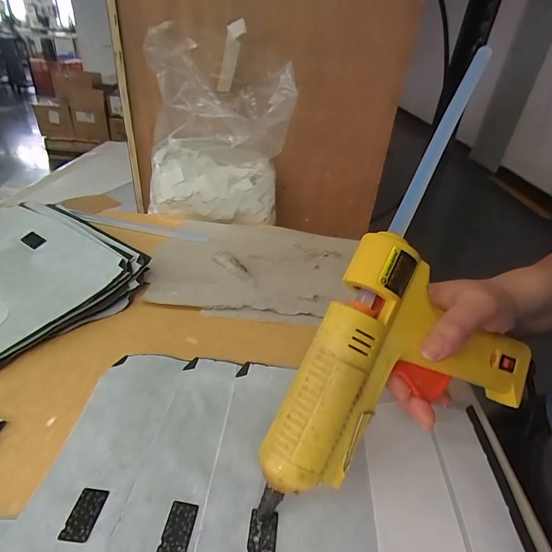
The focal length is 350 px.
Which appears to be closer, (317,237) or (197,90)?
(197,90)

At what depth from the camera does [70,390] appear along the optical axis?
0.908 ft

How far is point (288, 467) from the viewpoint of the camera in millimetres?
194

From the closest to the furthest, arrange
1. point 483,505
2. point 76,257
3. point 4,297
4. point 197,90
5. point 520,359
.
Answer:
point 483,505 < point 520,359 < point 4,297 < point 76,257 < point 197,90

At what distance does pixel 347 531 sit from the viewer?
0.678 ft

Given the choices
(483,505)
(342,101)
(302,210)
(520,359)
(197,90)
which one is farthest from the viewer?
(302,210)

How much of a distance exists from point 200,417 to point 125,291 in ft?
0.53

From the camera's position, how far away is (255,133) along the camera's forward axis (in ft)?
1.50

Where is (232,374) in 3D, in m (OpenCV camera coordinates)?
(-0.036, 0.083, 0.295)

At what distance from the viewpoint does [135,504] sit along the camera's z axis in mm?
213

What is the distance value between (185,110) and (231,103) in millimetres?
104

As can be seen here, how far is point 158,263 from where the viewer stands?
42.9cm

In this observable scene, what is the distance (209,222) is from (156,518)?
1.264ft

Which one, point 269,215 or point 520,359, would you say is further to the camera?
point 269,215

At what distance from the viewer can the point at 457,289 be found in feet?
0.83

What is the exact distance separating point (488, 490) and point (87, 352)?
0.33 metres

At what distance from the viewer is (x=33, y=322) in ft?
1.00

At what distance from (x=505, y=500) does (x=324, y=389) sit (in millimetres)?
153

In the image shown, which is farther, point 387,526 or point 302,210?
point 302,210

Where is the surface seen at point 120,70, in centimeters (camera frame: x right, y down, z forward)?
(-21.3, -28.1, 48.1)

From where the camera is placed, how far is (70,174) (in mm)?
823

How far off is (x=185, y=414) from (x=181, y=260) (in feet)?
0.73

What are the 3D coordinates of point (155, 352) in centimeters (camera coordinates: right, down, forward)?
(-10.7, 6.9, 31.4)
